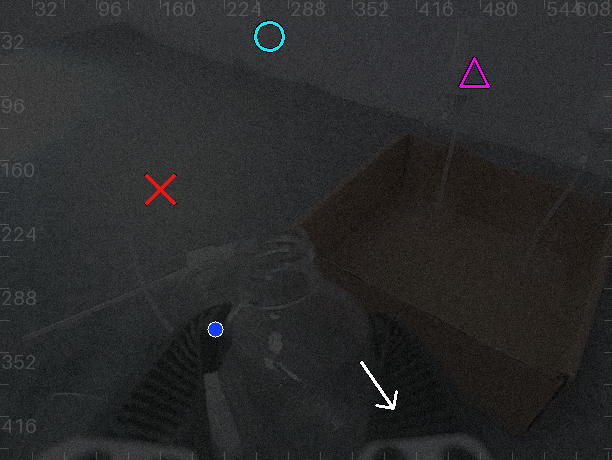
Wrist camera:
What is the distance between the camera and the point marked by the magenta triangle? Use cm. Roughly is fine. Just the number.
26
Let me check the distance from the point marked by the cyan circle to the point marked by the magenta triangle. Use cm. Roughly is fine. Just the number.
30
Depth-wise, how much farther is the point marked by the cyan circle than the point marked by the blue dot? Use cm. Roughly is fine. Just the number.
38
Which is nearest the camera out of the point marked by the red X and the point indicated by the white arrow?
point indicated by the white arrow
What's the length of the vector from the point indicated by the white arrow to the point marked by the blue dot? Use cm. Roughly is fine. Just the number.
5
